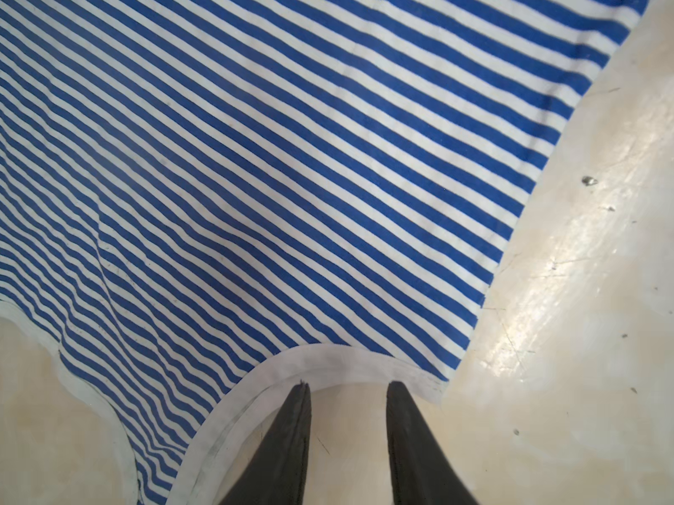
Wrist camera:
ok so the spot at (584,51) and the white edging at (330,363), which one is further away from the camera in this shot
white edging at (330,363)

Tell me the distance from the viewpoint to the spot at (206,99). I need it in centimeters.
15.4

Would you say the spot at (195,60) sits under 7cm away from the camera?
No.

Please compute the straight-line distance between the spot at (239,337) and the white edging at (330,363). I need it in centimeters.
5.6

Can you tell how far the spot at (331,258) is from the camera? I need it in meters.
0.143

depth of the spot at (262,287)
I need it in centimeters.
15.8

